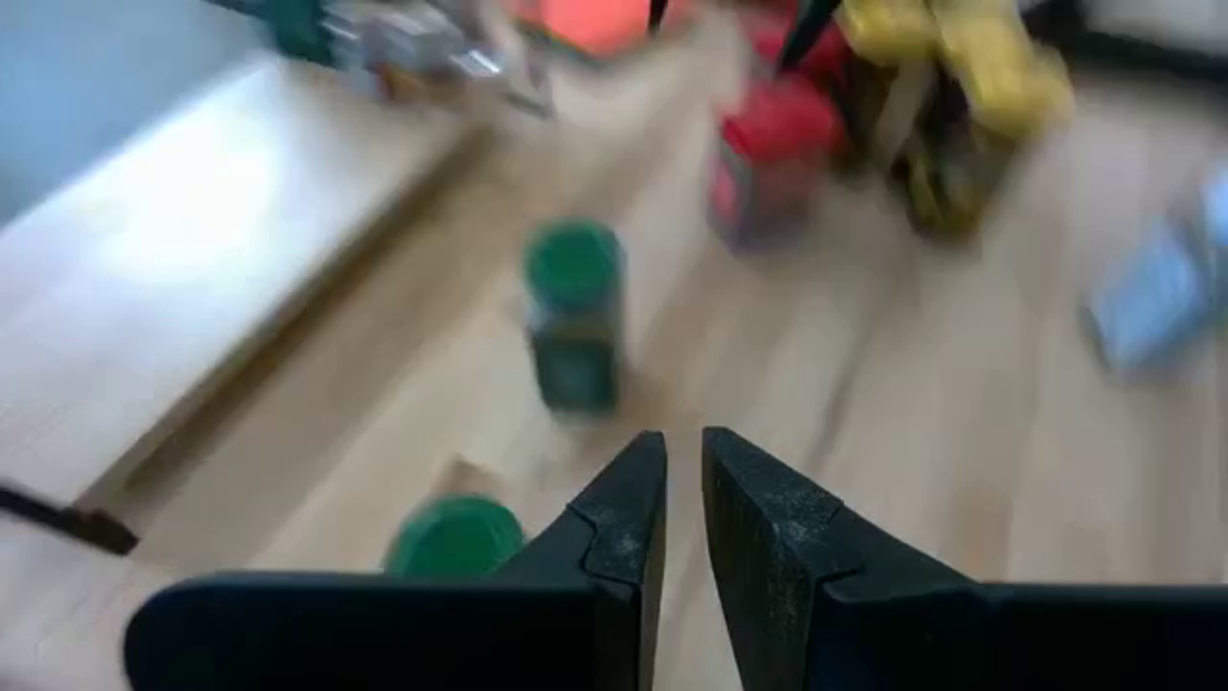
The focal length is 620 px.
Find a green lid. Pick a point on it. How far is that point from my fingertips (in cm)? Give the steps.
Where the fingertips would meet: pixel (676, 459), depth ≈ 11.0 cm
Green lid: pixel (463, 536), depth ≈ 19.7 cm
Ahead = object depth − fingertip depth = 19.7 − 11.0 = 8.7 cm
Right of the fingertips ≈ -5.9 cm
Down from the fingertips ≈ 4.0 cm
Total distance = √(ahead² + right² + down²) = √(8.7² + (-5.9)² + 4.0²) = 11.2 cm
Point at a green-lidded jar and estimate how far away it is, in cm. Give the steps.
Location: (572, 258)
Edge pixels: (528, 316), (620, 316)
Apparent size = 620 − 528 = 92 px
Real size ≈ 4.2 cm
Distance from the camera = focal length × real size ÷ apparent size = 620 × 4.2 ÷ 92 = 28.3 cm
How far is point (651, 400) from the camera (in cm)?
34.9
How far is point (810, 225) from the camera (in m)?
0.42
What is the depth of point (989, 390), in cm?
34.8
